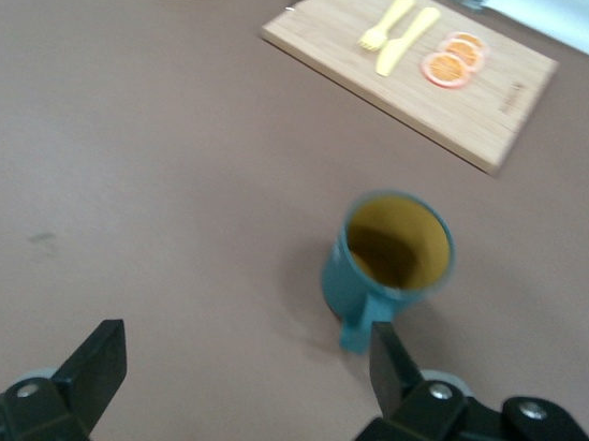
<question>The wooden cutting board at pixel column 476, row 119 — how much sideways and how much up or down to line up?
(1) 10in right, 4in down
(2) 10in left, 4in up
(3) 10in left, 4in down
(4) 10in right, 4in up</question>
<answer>4</answer>
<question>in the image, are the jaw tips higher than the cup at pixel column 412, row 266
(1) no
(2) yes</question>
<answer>1</answer>
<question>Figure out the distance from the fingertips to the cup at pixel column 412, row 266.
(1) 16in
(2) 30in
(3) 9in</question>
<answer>3</answer>
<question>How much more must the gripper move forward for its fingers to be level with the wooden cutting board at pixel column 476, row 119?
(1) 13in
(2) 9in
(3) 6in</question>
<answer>1</answer>
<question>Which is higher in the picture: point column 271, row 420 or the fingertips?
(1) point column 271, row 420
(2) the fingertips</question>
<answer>2</answer>
